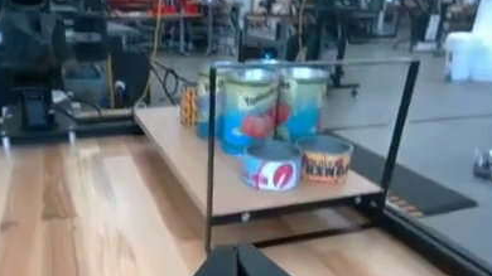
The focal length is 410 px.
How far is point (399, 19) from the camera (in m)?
4.127
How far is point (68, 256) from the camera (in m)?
0.400
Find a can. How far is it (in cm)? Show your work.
Location: (252, 83)
Edges: (224, 110), (272, 113)
Size in pixels = √((272 - 224)² + (113 - 110)²) = 48 px
Physical size ≈ 6.0 cm
Depth = focal length × physical size / size in pixels = 410 × 6.0 / 48 = 51.2 cm
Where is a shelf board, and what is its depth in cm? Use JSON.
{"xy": [182, 148], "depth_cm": 55.4}
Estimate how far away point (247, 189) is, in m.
0.434
